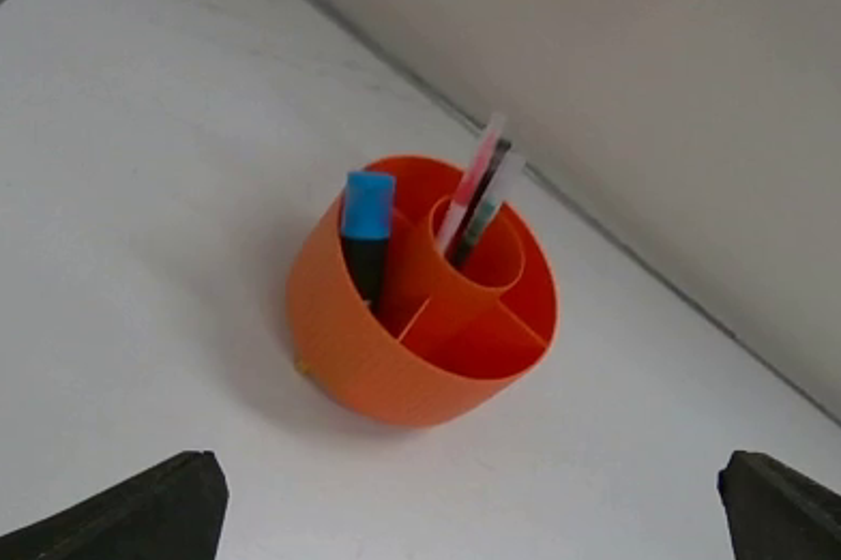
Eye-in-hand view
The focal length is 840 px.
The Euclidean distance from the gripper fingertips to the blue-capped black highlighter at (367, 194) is 30.9 centimeters.
